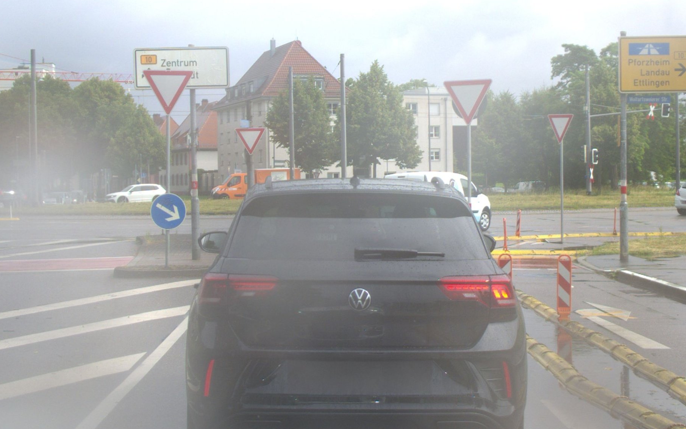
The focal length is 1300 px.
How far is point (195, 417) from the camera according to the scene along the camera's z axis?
20.6 feet

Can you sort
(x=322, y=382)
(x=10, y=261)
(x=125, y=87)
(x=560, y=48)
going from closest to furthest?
(x=322, y=382) → (x=560, y=48) → (x=125, y=87) → (x=10, y=261)

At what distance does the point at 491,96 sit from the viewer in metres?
21.3

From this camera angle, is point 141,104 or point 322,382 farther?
point 141,104

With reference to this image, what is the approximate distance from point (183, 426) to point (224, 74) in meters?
19.6

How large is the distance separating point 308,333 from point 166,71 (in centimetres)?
1536

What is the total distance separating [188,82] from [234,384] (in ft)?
50.4

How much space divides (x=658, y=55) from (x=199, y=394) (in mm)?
20703

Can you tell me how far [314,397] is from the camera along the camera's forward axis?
20.4 ft

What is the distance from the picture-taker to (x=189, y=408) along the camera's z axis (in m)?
6.25

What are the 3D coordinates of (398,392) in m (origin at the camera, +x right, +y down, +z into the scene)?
(0.27, 0.84, 6.22)

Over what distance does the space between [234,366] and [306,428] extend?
46 cm

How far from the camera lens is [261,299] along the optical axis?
6.30 m

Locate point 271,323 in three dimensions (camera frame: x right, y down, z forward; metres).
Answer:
(-0.35, 0.53, 6.27)

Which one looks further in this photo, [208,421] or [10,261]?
[10,261]

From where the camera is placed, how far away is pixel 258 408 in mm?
6206

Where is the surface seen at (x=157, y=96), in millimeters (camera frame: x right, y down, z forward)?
(-3029, -1905, 21121)

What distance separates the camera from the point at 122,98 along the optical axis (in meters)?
25.1

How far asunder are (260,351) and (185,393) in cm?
42

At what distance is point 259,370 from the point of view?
623 centimetres

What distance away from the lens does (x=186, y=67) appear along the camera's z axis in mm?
25299

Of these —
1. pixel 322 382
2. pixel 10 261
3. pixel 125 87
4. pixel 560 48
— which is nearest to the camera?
pixel 322 382

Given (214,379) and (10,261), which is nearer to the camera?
(214,379)
